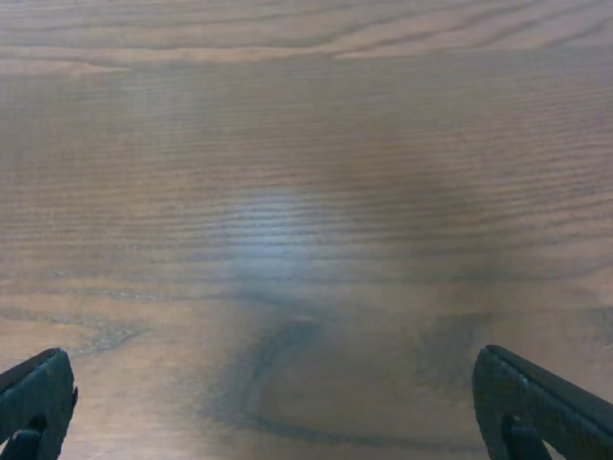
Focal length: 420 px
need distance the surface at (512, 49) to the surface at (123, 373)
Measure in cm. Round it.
roughly 31 cm
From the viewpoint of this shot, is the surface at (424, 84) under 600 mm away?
yep
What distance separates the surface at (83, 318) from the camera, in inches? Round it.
roughly 7 in
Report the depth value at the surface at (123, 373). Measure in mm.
roughly 173 mm
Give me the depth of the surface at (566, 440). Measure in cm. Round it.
roughly 7 cm
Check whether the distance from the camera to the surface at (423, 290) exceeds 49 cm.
nope
